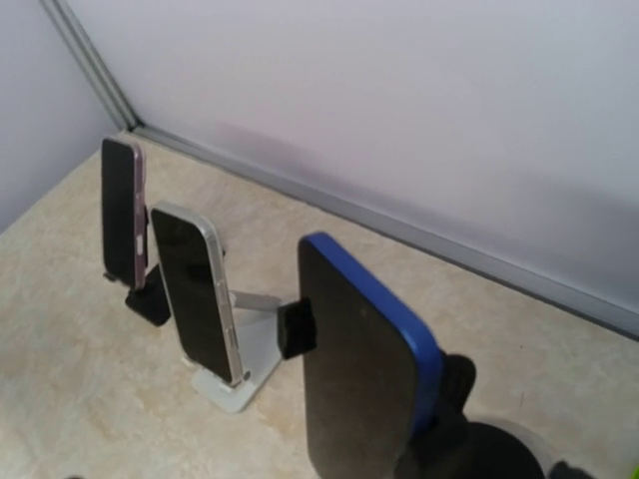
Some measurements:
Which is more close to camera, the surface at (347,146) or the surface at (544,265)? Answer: surface at (544,265)
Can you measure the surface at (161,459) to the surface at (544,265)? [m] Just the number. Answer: 0.380
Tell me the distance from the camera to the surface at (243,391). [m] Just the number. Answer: 0.432
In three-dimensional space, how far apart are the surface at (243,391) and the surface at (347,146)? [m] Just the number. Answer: 0.260
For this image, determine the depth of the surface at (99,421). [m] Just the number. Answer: 0.465
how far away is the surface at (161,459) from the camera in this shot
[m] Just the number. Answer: 0.417
